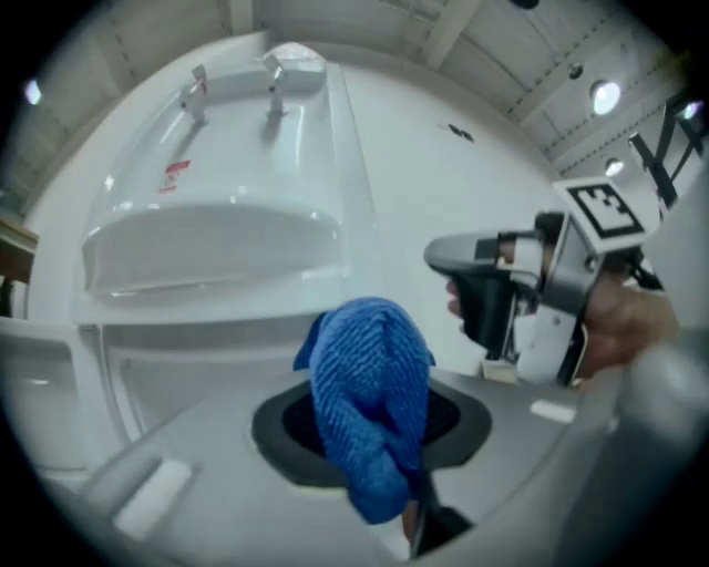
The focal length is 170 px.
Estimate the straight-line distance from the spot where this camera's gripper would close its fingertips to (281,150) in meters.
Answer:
0.217

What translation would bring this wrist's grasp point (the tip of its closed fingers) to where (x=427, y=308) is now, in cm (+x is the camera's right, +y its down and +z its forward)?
(17.7, 2.0, 33.5)

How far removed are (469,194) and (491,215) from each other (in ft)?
0.514

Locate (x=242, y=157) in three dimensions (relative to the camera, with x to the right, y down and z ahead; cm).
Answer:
(-12.3, -12.9, 12.8)

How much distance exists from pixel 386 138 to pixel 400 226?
43.5cm

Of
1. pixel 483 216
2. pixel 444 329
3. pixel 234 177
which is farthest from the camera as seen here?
pixel 483 216

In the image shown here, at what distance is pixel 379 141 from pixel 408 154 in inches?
5.09

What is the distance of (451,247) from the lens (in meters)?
0.148

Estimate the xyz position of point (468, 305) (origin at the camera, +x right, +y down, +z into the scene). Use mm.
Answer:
(98, 21, 136)

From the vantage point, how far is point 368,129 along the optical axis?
54.5 centimetres

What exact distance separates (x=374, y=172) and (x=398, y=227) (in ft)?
0.707

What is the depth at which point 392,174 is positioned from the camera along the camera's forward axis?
51.5 centimetres

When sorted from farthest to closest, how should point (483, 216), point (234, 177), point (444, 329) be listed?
1. point (483, 216)
2. point (444, 329)
3. point (234, 177)

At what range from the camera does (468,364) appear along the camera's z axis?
0.470 metres

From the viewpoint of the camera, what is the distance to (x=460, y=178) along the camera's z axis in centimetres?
63.9

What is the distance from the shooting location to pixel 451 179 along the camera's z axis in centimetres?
61.6

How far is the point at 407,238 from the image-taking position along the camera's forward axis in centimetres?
46.7

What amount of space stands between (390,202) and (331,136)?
0.360 meters

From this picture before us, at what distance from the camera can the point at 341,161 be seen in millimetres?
146

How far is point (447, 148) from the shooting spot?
0.675 metres

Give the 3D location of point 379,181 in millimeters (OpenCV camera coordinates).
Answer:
(60, -326, 488)

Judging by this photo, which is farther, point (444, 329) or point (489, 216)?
point (489, 216)

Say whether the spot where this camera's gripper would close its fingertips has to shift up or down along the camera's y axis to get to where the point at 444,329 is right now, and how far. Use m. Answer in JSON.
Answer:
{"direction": "down", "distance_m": 0.088}

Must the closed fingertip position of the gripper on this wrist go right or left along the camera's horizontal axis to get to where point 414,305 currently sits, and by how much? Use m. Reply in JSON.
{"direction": "right", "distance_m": 0.136}

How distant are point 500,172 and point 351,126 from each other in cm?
131.8

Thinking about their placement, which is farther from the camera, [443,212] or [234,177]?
[443,212]

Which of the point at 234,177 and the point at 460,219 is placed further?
the point at 460,219
